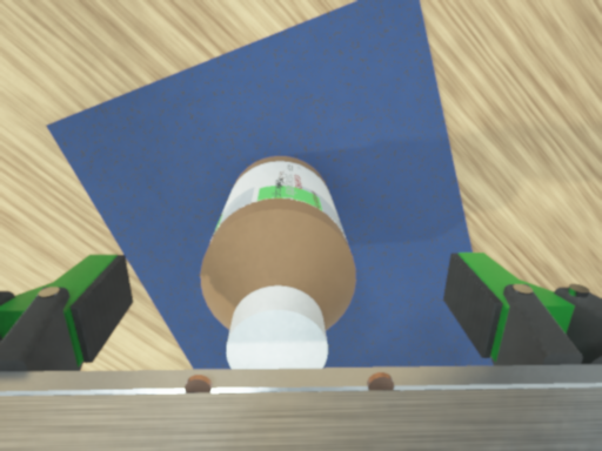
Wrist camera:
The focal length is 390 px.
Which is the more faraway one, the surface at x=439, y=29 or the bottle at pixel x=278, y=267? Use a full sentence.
Checking the surface at x=439, y=29 against the bottle at pixel x=278, y=267, the farther from the camera turns out to be the surface at x=439, y=29.

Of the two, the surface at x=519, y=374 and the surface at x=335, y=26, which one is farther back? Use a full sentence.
Of the surface at x=519, y=374 and the surface at x=335, y=26, the one farther from the camera is the surface at x=335, y=26.

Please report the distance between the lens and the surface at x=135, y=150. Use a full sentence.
The z-distance from the camera to the surface at x=135, y=150 is 22.3cm.

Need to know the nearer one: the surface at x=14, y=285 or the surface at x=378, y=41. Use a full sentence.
The surface at x=14, y=285 and the surface at x=378, y=41 differ in depth, and the closer of them is the surface at x=378, y=41.

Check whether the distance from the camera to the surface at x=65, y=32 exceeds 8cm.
Yes

